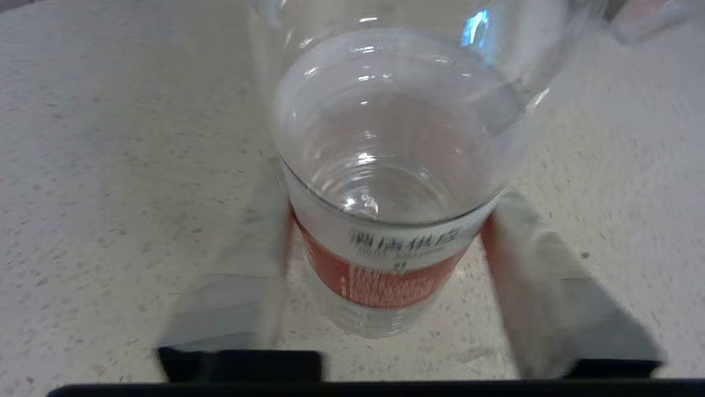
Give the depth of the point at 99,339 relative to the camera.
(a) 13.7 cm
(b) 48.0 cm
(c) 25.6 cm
(a)
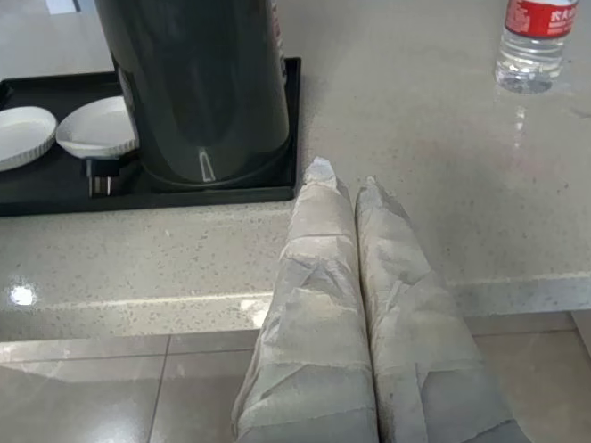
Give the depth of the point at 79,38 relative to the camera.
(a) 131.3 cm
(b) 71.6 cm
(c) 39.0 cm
(b)
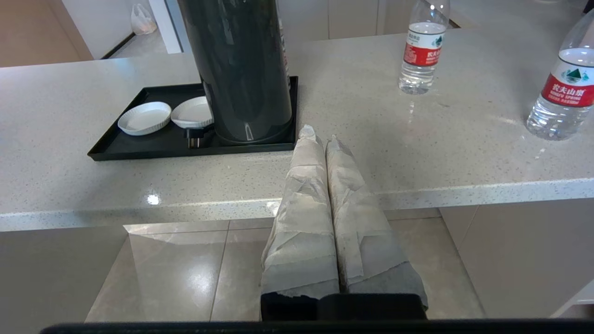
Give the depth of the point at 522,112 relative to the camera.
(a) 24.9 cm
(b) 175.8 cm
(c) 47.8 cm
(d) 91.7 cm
(c)
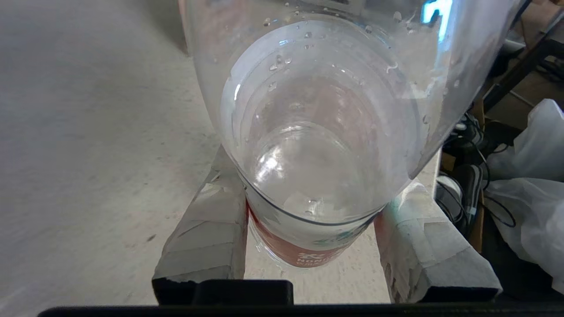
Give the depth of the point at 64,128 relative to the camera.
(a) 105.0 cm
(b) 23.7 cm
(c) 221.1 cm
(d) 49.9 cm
(b)
